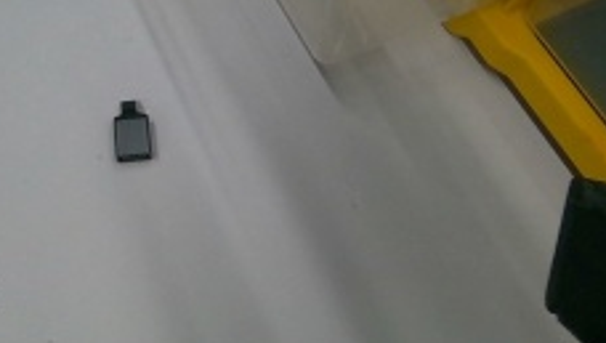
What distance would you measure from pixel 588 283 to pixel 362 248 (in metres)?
0.147

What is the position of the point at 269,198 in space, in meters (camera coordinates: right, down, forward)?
(-0.014, 0.010, 0.234)

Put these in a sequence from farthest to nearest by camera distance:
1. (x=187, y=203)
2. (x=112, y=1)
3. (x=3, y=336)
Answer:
(x=112, y=1), (x=187, y=203), (x=3, y=336)

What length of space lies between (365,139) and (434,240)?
0.162 feet

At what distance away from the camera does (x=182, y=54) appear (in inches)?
9.95

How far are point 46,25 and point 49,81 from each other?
30 millimetres

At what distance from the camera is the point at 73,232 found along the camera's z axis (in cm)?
21.3

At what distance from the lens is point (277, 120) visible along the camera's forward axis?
0.248 meters

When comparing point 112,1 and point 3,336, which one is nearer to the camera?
point 3,336

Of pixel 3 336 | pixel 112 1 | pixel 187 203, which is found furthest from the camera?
pixel 112 1

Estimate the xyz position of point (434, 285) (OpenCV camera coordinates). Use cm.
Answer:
(4.8, 4.3, 23.2)

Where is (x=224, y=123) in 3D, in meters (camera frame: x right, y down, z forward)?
(-0.034, -0.020, 0.243)

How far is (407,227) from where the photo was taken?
240mm

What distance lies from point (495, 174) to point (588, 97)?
0.149 ft

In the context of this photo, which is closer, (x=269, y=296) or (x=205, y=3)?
(x=269, y=296)

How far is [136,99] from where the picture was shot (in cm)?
23.9

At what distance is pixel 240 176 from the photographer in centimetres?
23.5

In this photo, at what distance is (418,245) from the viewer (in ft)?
0.780

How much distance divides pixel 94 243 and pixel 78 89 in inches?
2.74

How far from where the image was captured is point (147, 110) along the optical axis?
239 millimetres

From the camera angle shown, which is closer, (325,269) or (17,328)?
(17,328)

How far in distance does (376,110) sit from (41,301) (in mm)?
158

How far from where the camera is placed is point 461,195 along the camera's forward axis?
0.820 feet
